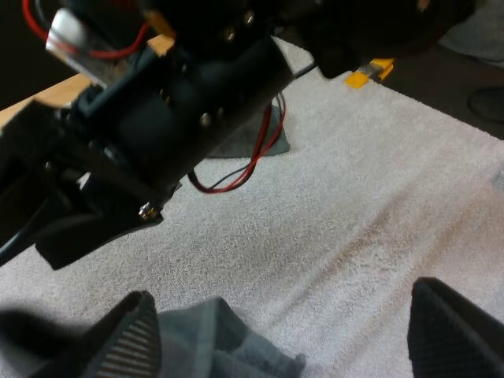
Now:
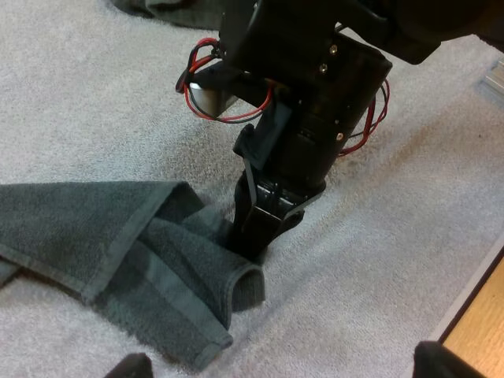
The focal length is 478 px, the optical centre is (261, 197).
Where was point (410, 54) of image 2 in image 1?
moved
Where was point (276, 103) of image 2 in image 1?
moved
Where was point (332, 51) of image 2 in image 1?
moved
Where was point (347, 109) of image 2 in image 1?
moved
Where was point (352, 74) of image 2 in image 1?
moved
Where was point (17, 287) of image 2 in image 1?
out of view
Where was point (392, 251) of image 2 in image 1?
hidden
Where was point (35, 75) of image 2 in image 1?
hidden
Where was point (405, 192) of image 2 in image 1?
hidden
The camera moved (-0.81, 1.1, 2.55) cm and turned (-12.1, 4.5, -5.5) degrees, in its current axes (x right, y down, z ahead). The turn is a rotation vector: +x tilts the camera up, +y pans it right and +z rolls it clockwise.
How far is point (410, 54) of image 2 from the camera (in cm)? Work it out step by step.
In image 1: it moved, so can't triangulate
Depth by eye ~ 24.9 cm
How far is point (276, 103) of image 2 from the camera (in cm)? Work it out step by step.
In image 1: it moved, so can't triangulate
Depth by eye ~ 27.9 cm
